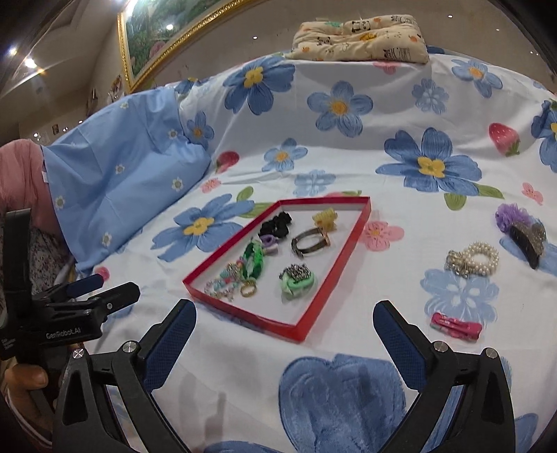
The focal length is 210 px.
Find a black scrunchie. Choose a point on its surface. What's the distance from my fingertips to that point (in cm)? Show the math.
Where the fingertips would meet: at (284, 298), depth ≈ 12.9 cm
Black scrunchie: at (276, 224), depth ≈ 40.3 cm
Forward = object depth - fingertip depth = 40.3 - 12.9 = 27.4 cm
Right of the fingertips ≈ -1.3 cm
Down from the fingertips ≈ -6.3 cm
Straight-line distance = sqrt(forward^2 + right^2 + down^2) = sqrt(27.4^2 + (-1.3)^2 + (-6.3)^2) = 28.1 cm
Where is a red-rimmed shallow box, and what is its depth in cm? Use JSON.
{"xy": [334, 275], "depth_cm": 24.0}
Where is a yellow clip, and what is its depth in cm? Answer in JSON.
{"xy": [324, 219], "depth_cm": 35.0}
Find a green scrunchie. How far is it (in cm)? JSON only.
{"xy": [298, 278], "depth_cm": 25.6}
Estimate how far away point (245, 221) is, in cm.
46.5
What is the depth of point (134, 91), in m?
1.069
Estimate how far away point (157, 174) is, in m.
0.636
